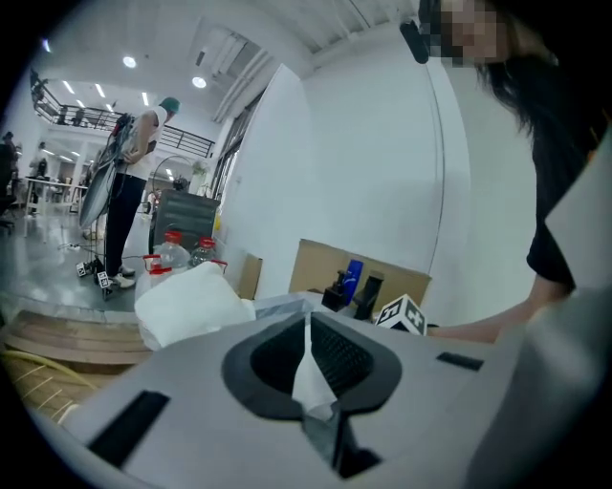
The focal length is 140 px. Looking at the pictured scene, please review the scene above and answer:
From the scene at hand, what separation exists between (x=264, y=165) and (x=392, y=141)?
1092mm

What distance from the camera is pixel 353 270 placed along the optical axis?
51.8 centimetres

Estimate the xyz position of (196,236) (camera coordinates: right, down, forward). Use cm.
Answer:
(-90.9, -5.0, 104.1)

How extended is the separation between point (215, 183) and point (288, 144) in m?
4.12

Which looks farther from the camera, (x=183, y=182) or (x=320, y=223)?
(x=183, y=182)

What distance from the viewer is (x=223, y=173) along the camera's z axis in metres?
3.49

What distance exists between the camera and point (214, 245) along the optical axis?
3.377 feet

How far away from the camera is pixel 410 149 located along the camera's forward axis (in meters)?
0.45

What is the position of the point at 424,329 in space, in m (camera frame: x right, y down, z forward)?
(0.190, 0.141, 0.171)

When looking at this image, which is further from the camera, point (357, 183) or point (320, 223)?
point (320, 223)

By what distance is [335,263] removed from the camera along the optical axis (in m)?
0.61

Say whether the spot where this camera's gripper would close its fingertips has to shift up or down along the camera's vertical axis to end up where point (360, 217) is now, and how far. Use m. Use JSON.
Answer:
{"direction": "up", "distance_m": 0.159}

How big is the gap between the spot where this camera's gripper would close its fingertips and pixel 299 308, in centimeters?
45.3

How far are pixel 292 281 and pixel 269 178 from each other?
865 mm

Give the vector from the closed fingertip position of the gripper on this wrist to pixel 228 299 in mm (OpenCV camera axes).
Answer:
(-169, 66, 158)

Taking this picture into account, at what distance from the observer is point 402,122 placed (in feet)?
1.53

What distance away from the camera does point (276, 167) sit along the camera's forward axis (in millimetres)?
1080

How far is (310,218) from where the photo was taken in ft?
2.53

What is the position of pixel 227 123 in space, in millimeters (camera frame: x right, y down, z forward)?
(-2937, -4470, 4117)

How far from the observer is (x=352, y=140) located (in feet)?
2.09

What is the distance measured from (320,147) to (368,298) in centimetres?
84.2

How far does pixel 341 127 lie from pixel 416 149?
0.45 metres

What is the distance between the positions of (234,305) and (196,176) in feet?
4.84

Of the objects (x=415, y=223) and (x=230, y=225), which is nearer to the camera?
(x=415, y=223)

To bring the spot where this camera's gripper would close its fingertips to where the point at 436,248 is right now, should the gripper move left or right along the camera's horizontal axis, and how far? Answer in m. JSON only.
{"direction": "right", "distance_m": 0.404}

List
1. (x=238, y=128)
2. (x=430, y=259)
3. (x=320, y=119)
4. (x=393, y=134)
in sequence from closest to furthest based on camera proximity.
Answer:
(x=430, y=259) < (x=393, y=134) < (x=320, y=119) < (x=238, y=128)

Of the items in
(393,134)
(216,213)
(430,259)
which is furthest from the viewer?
(216,213)
